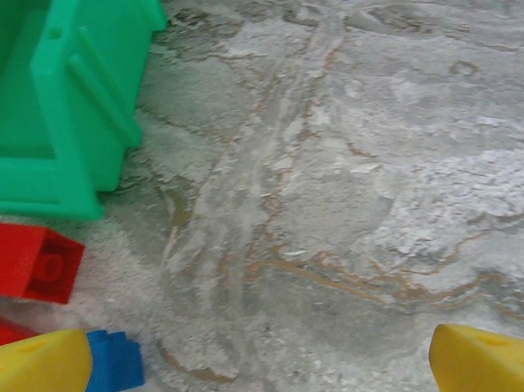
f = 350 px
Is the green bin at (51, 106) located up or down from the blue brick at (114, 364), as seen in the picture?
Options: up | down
up

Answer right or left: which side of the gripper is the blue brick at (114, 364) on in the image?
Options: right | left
left

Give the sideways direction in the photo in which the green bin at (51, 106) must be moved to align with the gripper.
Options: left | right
right

